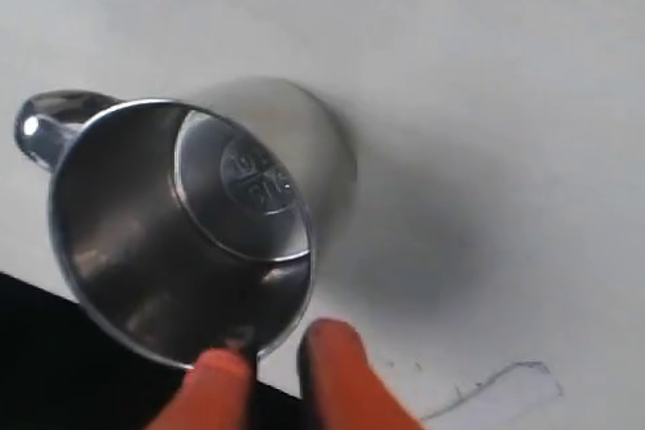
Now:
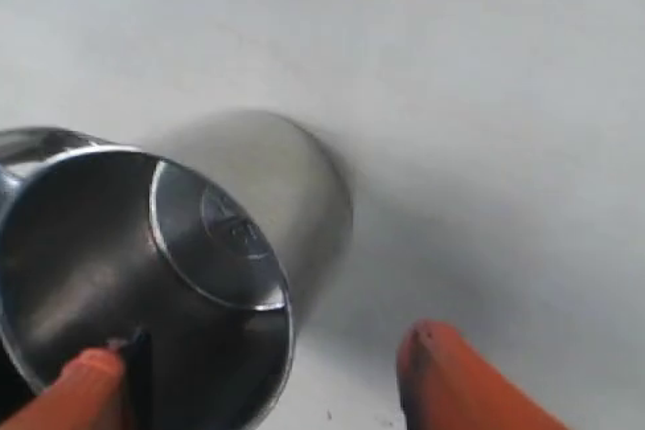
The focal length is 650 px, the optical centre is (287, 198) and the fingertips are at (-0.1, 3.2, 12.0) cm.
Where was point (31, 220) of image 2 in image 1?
[82, 167]
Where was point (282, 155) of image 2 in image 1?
[297, 117]
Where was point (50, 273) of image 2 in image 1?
[96, 218]
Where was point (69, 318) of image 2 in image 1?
[110, 259]
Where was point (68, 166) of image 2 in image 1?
[115, 117]
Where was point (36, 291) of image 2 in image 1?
[85, 233]
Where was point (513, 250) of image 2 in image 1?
[499, 205]
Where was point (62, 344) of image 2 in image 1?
[107, 281]
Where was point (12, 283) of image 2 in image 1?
[68, 225]
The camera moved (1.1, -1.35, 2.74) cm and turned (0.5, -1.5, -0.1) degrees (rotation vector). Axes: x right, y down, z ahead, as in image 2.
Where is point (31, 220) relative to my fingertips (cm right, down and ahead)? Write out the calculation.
In image 1: (82, 167)
Lens distortion: small
With the camera's turn undone = (82, 167) rotated by (-0.5, 1.5, 0.1) degrees = (101, 173)
Disparity in x = 101 − 31 = 70 px
Pixels from centre = 101 − 287 = -186 px
Depth = (focal length × move right − pixels from centre × move ahead) / disparity = (650 × 1.1 − (-186) × 2.74) / 70 = (715 − (-509.64)) / 70 = 1224.64 / 70 = 17.5 cm
Right of the camera = (x − centre x) × depth / focal length = (31 − 287) × 17.5 / 650 = -6.9 cm
Down from the camera = (y − centre y) × depth / focal length = (220 − 198) × 17.5 / 650 = 0.6 cm
From the fingertips = (right, down, depth) − fingertips = (-6.9, 0.6, 17.5) − (-0.1, 3.2, 12.0) = (-6.8, -2.6, 5.5) cm
Is that point where the fingertips would close? no
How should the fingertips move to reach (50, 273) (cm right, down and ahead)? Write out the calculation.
In image 1: (96, 218)
Lens distortion: small
With the camera's turn undone = (96, 218) rotated by (-0.5, 1.5, 0.1) degrees = (114, 223)
Disparity in x = 114 − 50 = 64 px
Pixels from centre = 114 − 287 = -173 px
Depth = (focal length × move right − pixels from centre × move ahead) / disparity = (650 × 1.1 − (-173) × 2.74) / 64 = (715 − (-474.02)) / 64 = 1189.02 / 64 = 18.6 cm
Right of the camera = (x − centre x) × depth / focal length = (50 − 287) × 18.6 / 650 = -6.8 cm
Down from the camera = (y − centre y) × depth / focal length = (273 − 198) × 18.6 / 650 = 2.1 cm
From the fingertips = (right, down, depth) − fingertips = (-6.8, 2.1, 18.6) − (-0.1, 3.2, 12.0) = (-6.7, -1.1, 6.6) cm
Is that point where the fingertips would close? no
